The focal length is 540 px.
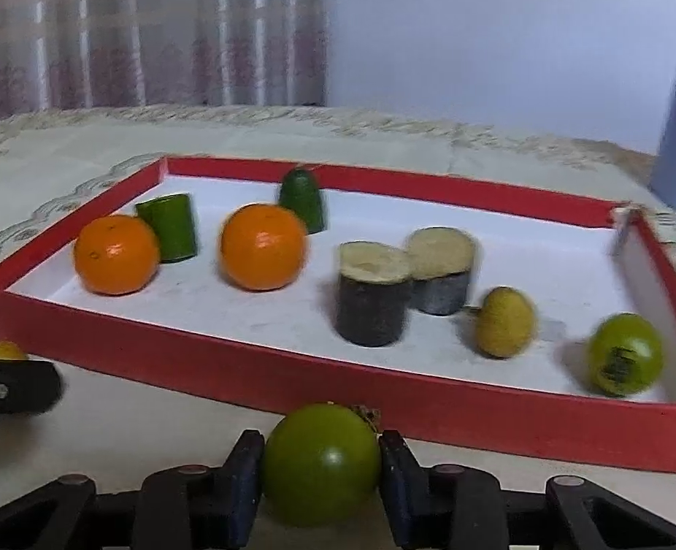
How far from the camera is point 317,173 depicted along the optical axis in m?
0.340

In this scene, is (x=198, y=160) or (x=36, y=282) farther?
(x=198, y=160)

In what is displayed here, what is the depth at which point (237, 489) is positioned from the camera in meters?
0.093

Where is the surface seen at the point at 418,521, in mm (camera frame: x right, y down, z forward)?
(14, 43, 88)

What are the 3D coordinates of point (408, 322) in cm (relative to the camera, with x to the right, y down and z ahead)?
(3.2, 2.1, 24.8)

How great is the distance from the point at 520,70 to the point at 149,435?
1.096m

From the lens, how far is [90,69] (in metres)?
0.957

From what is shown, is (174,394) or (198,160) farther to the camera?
(198,160)

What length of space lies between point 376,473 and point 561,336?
15.5cm

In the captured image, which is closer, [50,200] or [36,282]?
[36,282]

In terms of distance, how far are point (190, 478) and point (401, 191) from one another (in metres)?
0.269

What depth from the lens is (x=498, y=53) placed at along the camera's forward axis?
1.062m

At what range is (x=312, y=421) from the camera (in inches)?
4.82

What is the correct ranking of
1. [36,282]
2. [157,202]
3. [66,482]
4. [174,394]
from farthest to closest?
[157,202] > [36,282] > [174,394] > [66,482]

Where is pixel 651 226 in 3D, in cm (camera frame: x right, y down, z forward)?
(17.7, -3.0, 27.3)

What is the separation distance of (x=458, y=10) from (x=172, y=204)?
102.2 cm

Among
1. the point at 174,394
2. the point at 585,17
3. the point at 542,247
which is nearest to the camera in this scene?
the point at 174,394

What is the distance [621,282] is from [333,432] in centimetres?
23.5

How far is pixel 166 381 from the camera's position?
198 millimetres

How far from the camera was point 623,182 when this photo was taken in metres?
0.469

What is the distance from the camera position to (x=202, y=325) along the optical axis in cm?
24.0

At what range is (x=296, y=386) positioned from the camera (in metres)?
0.181

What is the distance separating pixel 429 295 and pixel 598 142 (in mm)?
483
